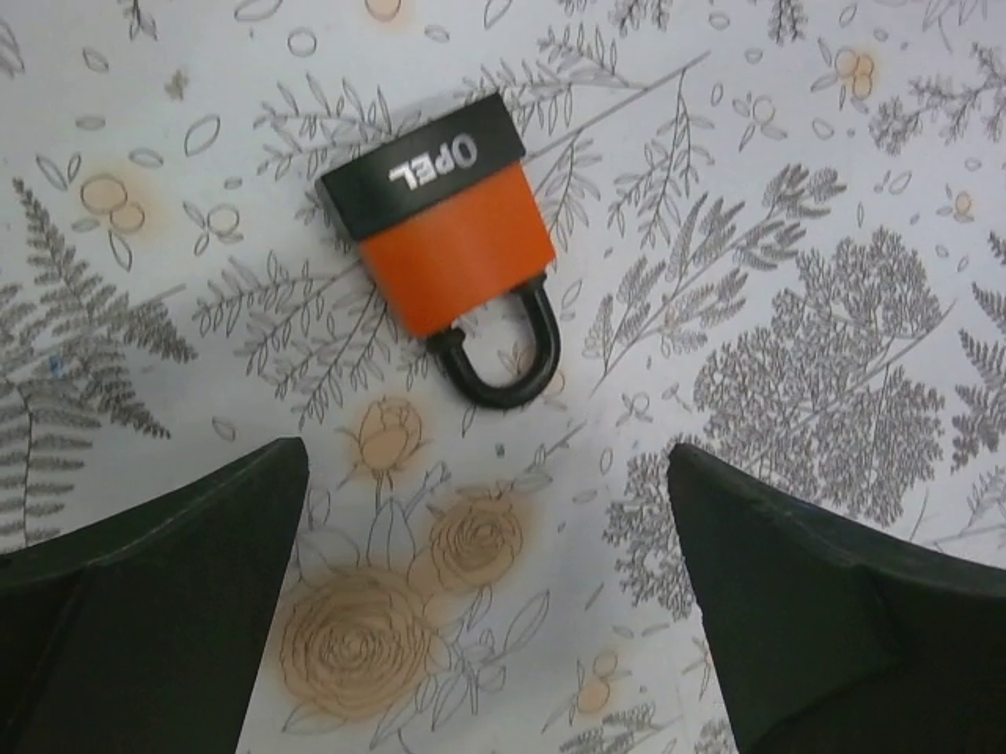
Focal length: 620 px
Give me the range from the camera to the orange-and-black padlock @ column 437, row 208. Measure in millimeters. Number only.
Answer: 134
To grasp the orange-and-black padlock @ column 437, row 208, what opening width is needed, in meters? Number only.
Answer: 0.041
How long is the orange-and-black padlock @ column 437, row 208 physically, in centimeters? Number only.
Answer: 7.1
